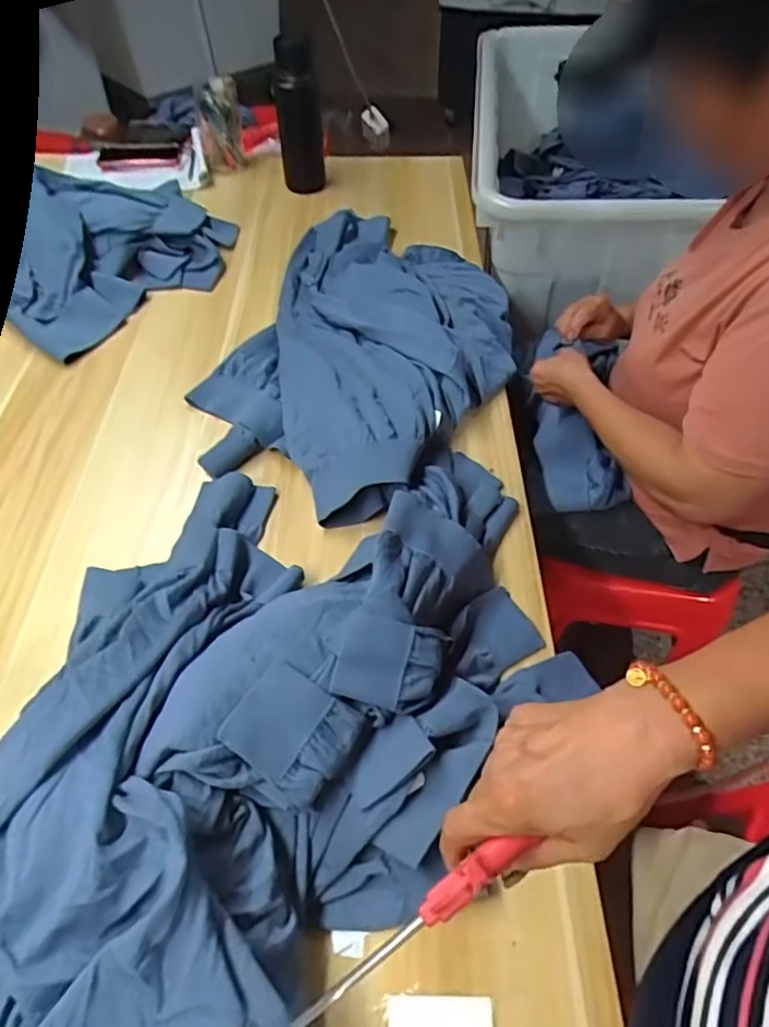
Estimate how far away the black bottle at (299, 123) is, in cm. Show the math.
Edge pixels: (288, 34), (308, 194)
Actual size ≈ 29.2 cm
Size in the image = sqrt((308 - 288)^2 + (194 - 34)^2) = 161 px
Focal length ≈ 610 px
Depth = focal length * actual size / size in the image = 610 * 29.2 / 161 = 110.6 cm
